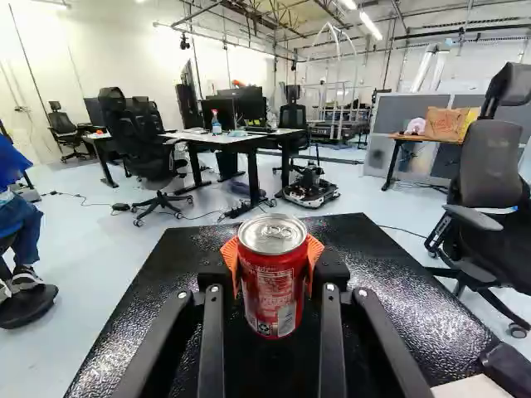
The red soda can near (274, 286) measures 0.05m across.
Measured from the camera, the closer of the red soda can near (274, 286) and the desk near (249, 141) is the red soda can.
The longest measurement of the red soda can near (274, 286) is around 0.11m.
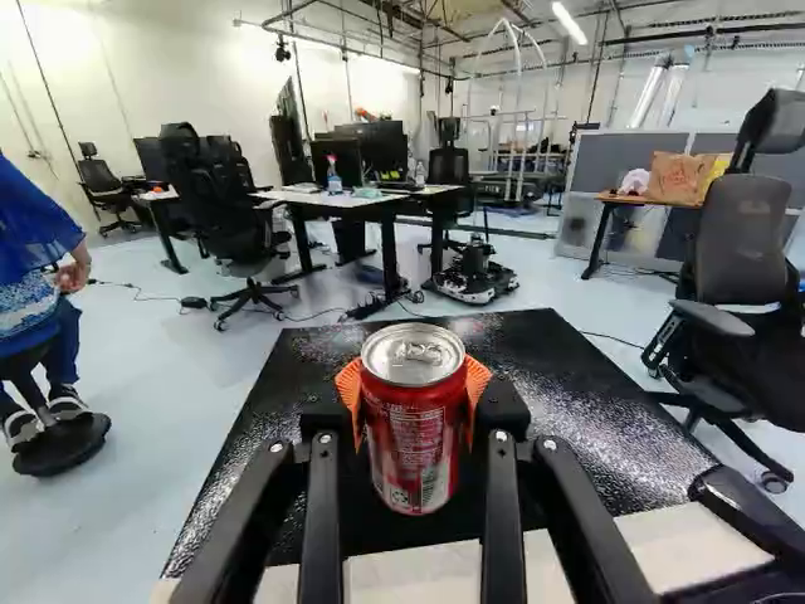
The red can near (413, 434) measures 0.05m across.
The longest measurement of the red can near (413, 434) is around 0.11m.
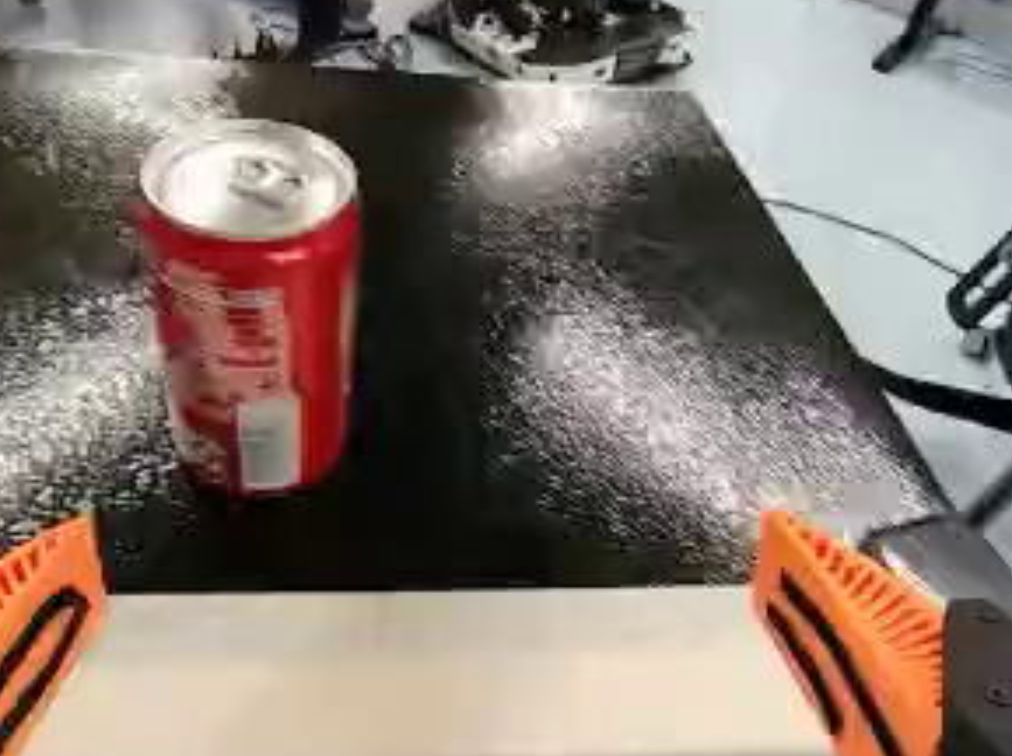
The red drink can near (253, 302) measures 0.06m across.
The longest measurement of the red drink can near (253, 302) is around 0.11m.
